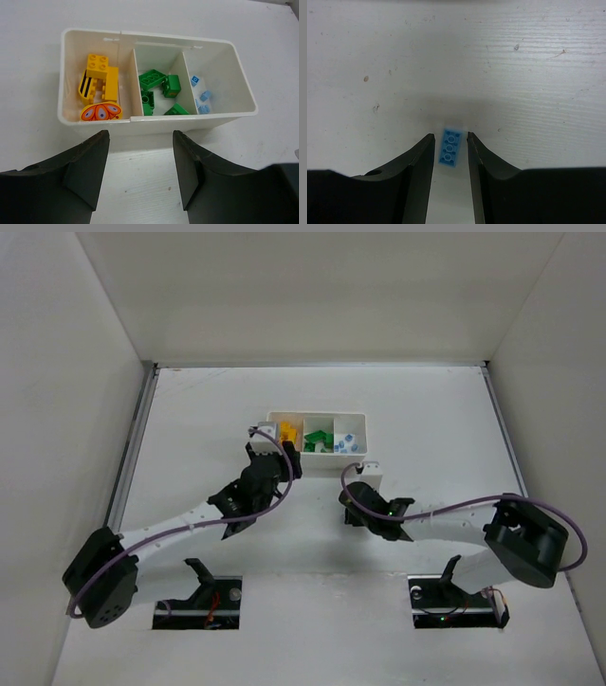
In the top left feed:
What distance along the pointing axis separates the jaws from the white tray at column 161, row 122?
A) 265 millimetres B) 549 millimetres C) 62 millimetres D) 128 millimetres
C
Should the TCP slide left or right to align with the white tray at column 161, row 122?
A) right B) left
A
